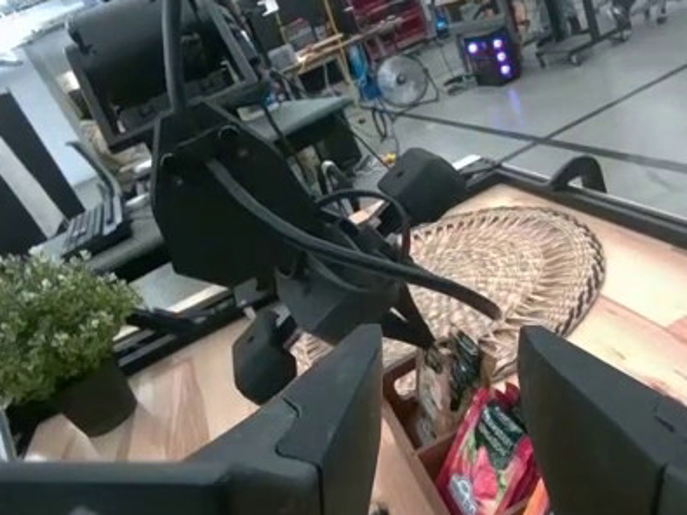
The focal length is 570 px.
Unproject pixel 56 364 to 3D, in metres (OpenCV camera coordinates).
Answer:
(-0.285, 0.107, 0.594)

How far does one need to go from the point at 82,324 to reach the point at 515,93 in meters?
4.47

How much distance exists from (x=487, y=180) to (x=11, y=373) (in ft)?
2.11

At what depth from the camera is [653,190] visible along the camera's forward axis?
2.31 meters

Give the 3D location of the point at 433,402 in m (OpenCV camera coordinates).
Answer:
(0.066, 0.104, 0.403)

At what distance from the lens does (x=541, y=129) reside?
3.51 meters

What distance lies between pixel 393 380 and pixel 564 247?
27.6 cm

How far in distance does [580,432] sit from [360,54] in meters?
5.17

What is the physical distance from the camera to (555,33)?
4.61m

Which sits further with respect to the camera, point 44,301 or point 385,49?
point 385,49

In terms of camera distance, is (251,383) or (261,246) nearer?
(261,246)

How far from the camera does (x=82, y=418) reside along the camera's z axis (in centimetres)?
66.5

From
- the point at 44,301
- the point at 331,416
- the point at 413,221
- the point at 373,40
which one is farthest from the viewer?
the point at 373,40

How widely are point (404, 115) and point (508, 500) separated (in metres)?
5.09

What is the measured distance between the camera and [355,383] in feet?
0.26

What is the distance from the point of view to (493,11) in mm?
4699

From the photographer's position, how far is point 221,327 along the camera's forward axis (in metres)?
0.80

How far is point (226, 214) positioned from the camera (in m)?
0.24

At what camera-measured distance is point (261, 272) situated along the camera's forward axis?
25.3 cm

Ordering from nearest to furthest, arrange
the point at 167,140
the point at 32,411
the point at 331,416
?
the point at 331,416
the point at 167,140
the point at 32,411

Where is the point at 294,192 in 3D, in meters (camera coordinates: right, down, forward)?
(-0.020, -0.028, 0.245)

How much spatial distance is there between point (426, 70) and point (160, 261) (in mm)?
4519
